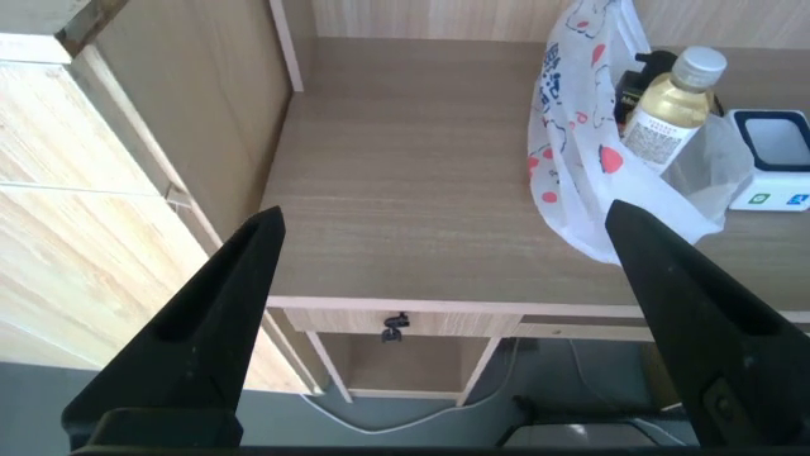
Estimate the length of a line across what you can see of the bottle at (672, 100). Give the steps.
Actual size: about 6.2 cm
Edge pixels: (651, 83), (701, 123)
Size in pixels = sqrt((701 - 651)^2 + (123 - 83)^2) = 64 px
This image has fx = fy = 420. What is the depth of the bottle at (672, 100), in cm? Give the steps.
Distance from the camera = focal length * actual size / size in pixels = 420 * 6.2 / 64 = 40.7 cm
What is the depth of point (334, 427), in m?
1.038
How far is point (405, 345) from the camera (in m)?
1.031
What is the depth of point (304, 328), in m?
0.562
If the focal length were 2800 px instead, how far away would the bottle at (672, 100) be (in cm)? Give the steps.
Distance from the camera = focal length * actual size / size in pixels = 2800 * 6.2 / 64 = 271.2 cm
